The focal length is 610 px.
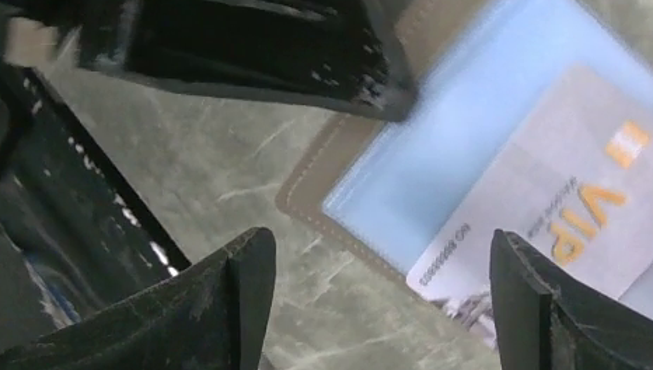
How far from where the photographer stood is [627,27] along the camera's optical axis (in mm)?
173

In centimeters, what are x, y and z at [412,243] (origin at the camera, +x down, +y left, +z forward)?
(1.8, -2.8, 19.2)

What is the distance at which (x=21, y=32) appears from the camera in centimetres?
11.7

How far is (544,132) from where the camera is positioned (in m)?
0.168

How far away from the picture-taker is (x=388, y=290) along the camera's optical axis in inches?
8.70

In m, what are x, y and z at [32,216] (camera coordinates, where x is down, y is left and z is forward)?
(0.015, 0.137, 0.305)

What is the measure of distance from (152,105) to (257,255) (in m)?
0.147

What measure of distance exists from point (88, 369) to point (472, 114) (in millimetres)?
130

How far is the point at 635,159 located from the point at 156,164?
19.1 centimetres

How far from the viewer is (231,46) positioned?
0.497 ft

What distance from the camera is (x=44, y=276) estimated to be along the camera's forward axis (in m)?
0.304

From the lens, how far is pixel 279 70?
0.158 metres

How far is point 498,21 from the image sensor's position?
0.542 ft

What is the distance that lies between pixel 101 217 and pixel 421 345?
0.156m

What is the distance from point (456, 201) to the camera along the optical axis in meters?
0.183

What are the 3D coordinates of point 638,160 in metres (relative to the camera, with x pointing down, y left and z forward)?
(-0.007, -0.087, 0.160)

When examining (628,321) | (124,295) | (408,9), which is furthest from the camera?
(124,295)

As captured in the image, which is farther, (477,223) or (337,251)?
(337,251)

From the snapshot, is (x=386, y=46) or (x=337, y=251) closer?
(x=386, y=46)

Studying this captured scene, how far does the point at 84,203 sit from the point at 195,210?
6.2 centimetres

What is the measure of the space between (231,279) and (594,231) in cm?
10.7

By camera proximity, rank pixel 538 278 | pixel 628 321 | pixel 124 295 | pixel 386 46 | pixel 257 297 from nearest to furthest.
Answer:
1. pixel 628 321
2. pixel 538 278
3. pixel 257 297
4. pixel 386 46
5. pixel 124 295
